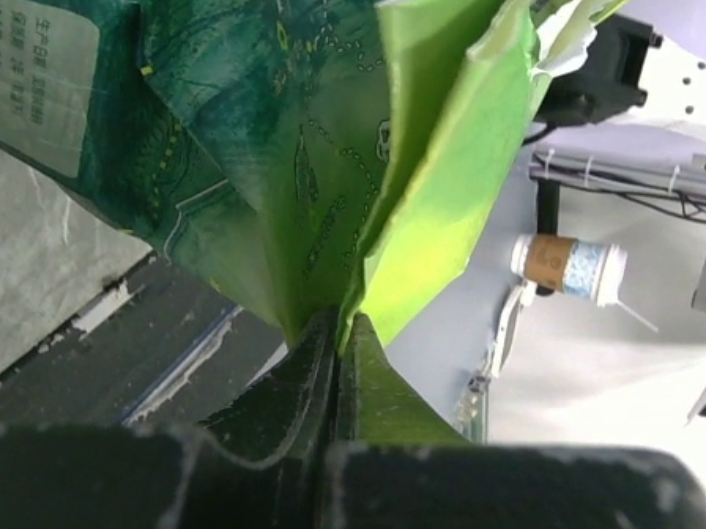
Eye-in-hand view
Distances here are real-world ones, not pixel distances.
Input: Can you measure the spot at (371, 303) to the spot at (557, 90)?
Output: 15.7 inches or so.
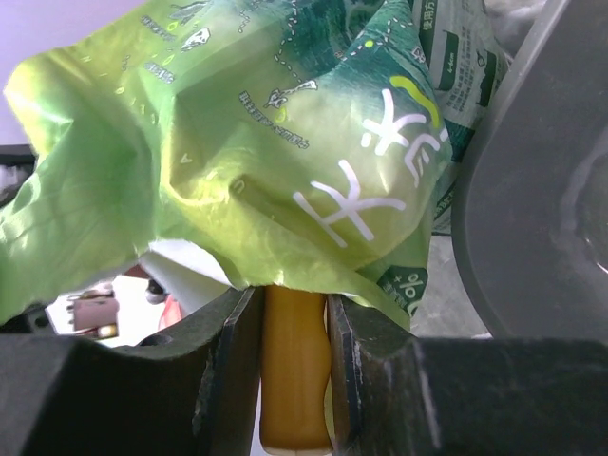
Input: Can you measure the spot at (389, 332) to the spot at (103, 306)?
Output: 106.9 inches or so.
